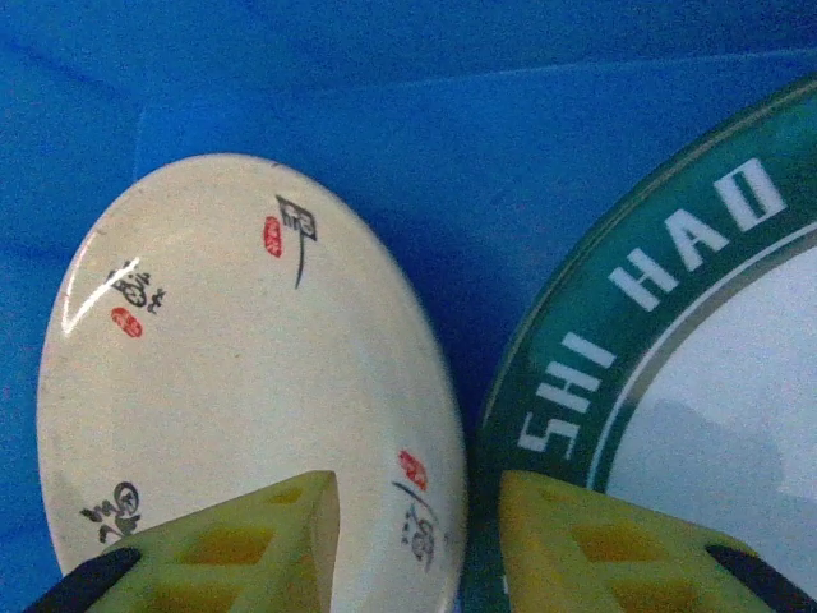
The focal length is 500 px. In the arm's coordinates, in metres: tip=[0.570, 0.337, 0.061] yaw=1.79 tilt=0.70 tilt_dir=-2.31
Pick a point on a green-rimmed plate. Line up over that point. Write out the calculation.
Green-rimmed plate: pixel (613, 332)
Going straight down, the gripper lands at: (436, 486)
Error right in the image ≈ 0.034 m
Error up in the image ≈ 0.030 m
Image right, in the arm's axes = (cos(yaw), sin(yaw)) = (cos(1.79), sin(1.79)) = (-0.217, 0.976)
Image up, in the arm's axes = (-sin(yaw), cos(yaw)) = (-0.976, -0.217)
Move = error right × image right + error up × image up = 0.034 × (-0.217, 0.976) + 0.030 × (-0.976, -0.217) = (-0.037, 0.027) m
New position = tip + move = (0.570, 0.337) + (-0.037, 0.027) = (0.533, 0.364) m
Length of the move = √((-0.037)² + 0.027²) = 0.046 m
Lined up before moving (within 0.02 m)? 0.046 ≥ 0.02, so no
